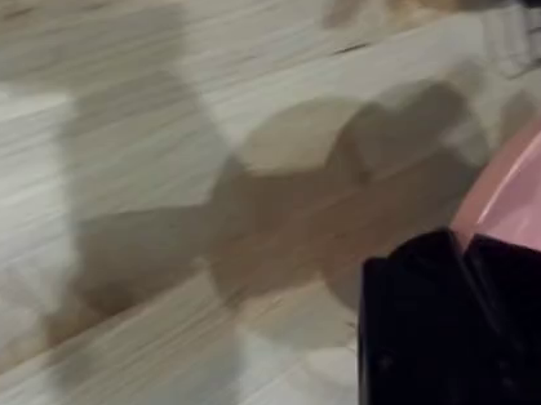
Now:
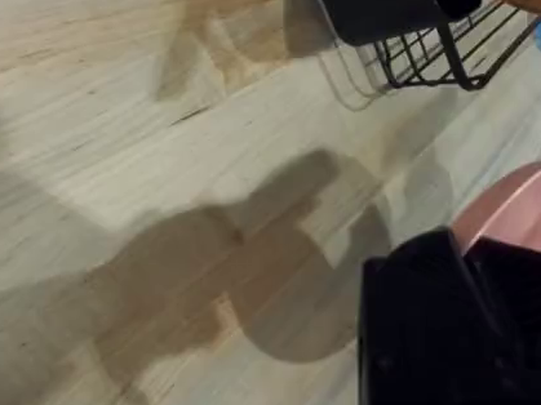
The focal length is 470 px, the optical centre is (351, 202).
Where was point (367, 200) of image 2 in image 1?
hidden
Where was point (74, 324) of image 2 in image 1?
[213, 220]
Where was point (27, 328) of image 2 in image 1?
[177, 213]
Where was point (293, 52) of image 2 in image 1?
[461, 4]
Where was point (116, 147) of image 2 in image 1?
[280, 65]
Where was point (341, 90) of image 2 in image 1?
[498, 54]
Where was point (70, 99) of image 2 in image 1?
[251, 11]
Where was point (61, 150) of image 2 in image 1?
[234, 57]
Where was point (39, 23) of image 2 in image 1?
out of view
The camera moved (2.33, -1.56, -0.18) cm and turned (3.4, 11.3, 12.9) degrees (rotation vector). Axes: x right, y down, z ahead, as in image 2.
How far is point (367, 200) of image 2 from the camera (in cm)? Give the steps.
Same point in image 1: hidden, so can't triangulate
Depth by eye ≈ 42.1 cm
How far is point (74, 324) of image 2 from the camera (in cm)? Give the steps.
Same point in image 1: (213, 220)
Lens distortion: small
With the camera's turn undone = (213, 220) rotated by (-3.4, -11.3, -12.9) degrees = (116, 295)
Parallax in x = 116 - 74 = 42 px
Pixels from centre = 116 - 351 = -235 px
Depth = (focal length · move right - pixels from centre · move ahead) / parallax = (470 · 2.33 - (-235) · (-0.18)) / 42 = (1095.1 - 42.3) / 42 = 1052.8 / 42 = 25.1 cm
